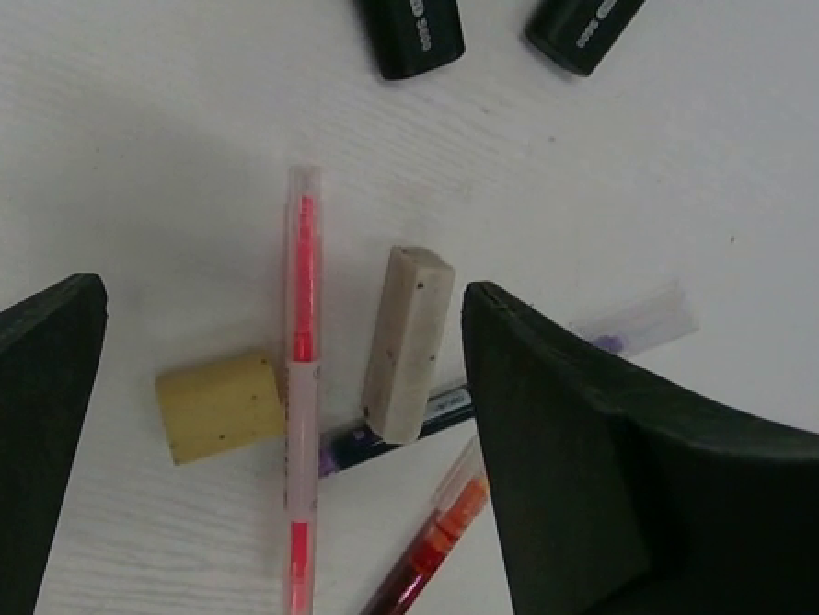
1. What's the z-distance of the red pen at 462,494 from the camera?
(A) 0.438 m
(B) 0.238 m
B
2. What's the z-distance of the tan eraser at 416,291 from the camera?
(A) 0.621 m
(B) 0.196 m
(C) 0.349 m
B
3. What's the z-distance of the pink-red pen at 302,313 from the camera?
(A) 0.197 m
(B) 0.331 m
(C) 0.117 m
A
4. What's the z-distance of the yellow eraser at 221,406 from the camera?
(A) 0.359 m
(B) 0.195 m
B
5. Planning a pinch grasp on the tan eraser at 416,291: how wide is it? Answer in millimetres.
19 mm
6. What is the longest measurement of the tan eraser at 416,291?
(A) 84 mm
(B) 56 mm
B
